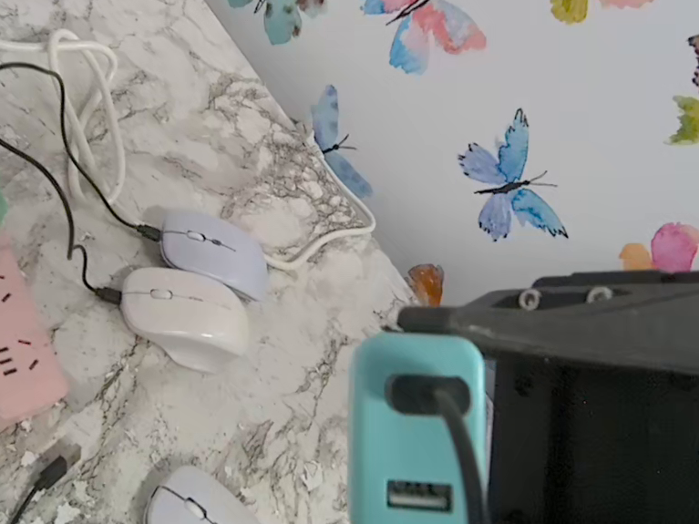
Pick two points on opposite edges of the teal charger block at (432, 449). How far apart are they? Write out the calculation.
Actual size: about 2.5 cm
Edge pixels: (350, 447), (487, 451)
Size in pixels = sqrt((487 - 350)^2 + (451 - 447)^2) = 137 px
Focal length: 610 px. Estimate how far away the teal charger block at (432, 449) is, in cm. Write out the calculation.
Depth = focal length * actual size / size in pixels = 610 * 2.5 / 137 = 11.1 cm
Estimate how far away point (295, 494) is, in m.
0.47
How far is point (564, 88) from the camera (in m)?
0.65
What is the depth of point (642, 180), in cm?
63.4
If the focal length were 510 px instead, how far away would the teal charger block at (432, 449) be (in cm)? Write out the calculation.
Depth = focal length * actual size / size in pixels = 510 * 2.5 / 137 = 9.3 cm
